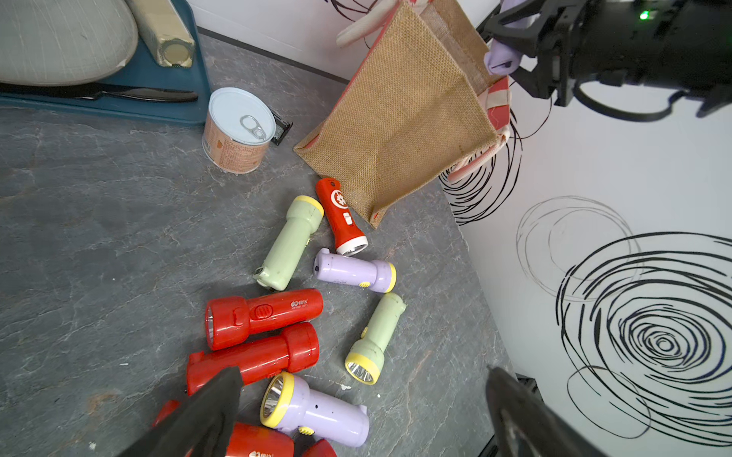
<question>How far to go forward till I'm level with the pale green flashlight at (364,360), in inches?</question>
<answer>Looks like 5.8 in.</answer>
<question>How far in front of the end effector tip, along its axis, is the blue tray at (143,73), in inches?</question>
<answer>Looks like 11.7 in.</answer>
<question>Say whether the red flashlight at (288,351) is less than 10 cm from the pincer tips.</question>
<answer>No.</answer>
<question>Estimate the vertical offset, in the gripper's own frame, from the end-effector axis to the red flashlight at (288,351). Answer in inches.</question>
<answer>The up/down move of the end effector in its own frame that lines it up with the red flashlight at (288,351) is 5.4 in down.</answer>
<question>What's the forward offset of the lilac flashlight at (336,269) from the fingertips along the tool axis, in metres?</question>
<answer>Close to 0.221 m.</answer>
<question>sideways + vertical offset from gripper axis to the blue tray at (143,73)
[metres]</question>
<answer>In the end effector's frame, pointing the fingers straight at the blue tray at (143,73) calls for a shift of 0.267 m to the left and 0.108 m up.</answer>
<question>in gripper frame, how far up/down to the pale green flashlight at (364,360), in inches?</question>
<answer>Shift 7.2 in down.</answer>
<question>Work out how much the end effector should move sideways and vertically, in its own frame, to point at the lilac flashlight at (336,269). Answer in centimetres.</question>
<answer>Move 3.5 cm to the left and 10.8 cm down.</answer>
